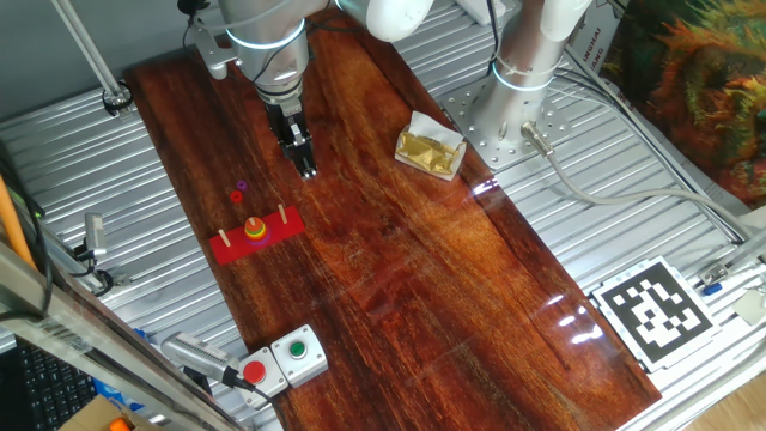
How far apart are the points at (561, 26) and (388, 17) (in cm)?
45.0
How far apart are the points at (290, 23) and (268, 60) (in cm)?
5.8
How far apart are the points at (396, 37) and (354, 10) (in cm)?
5.9
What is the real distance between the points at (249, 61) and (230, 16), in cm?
7.2
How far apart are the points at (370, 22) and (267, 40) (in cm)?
13.3
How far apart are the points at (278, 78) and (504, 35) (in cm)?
49.0
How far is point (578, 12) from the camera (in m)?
0.935
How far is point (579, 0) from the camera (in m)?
0.904
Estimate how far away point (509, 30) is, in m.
1.007
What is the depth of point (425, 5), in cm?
64.9
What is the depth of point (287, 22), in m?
0.667
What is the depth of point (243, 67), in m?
0.733
